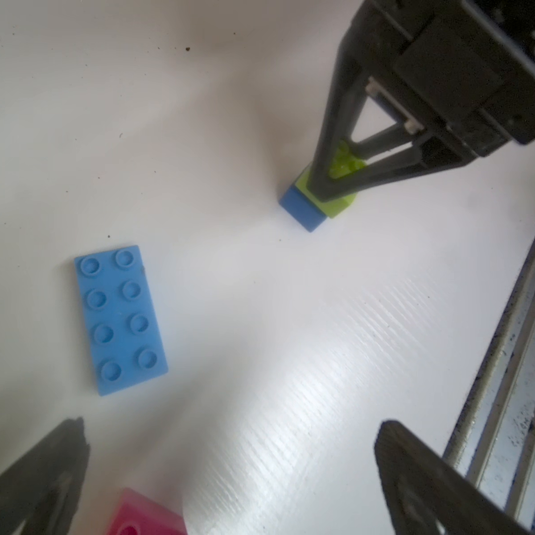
Is 10 centimetres more than the distance from the fingertips to the blue brick at pixel (127, 353)? Yes or no?
yes
